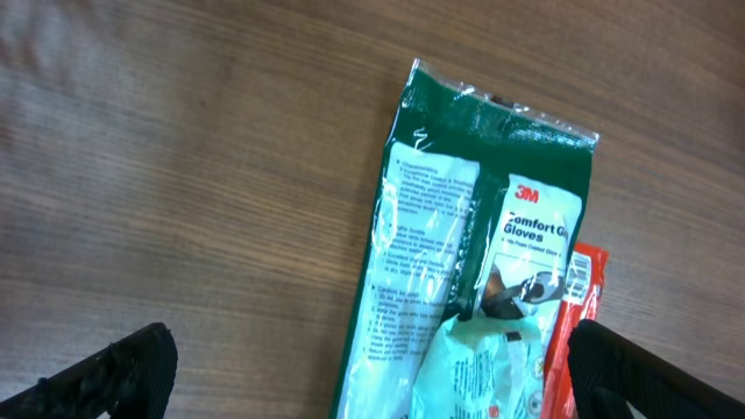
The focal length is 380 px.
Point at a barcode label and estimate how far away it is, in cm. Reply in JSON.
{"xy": [580, 263], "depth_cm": 23.9}
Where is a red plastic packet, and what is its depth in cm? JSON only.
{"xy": [580, 302], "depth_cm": 23.9}
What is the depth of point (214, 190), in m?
0.191
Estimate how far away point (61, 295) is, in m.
0.174
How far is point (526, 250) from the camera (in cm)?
22.2
